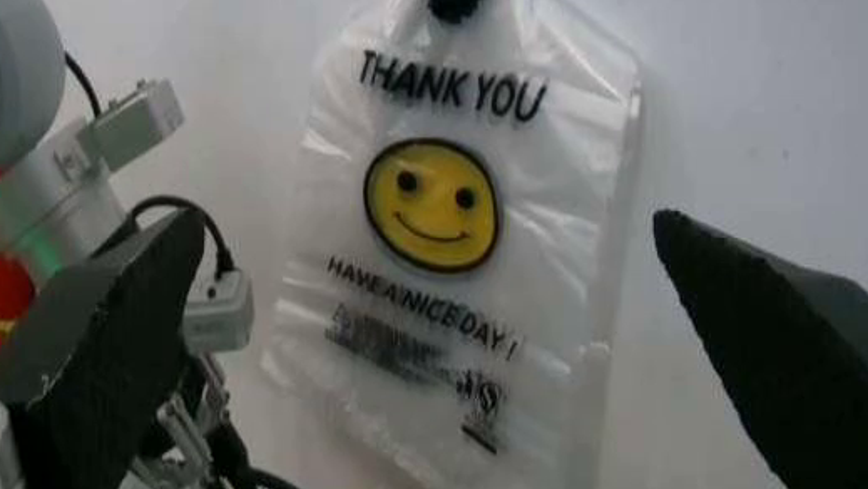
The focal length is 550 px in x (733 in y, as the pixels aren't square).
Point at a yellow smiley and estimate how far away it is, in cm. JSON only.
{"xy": [430, 193], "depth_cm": 49.0}
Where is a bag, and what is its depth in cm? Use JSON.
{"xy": [445, 310], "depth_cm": 48.6}
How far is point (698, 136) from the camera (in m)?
0.392
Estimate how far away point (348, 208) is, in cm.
52.6
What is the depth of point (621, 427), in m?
0.432
